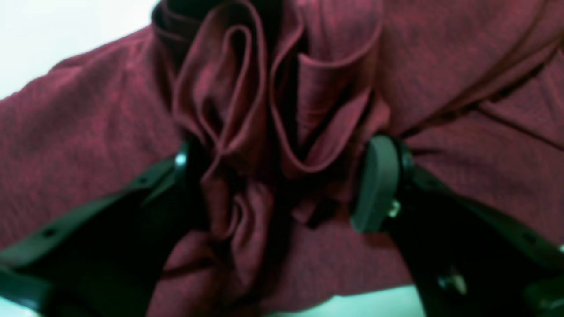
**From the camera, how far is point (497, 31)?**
91 millimeters

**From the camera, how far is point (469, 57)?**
91 millimeters

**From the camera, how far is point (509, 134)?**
100 millimeters

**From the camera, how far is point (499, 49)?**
91 millimeters

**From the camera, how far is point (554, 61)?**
99 millimeters

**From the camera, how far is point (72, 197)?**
104 millimeters

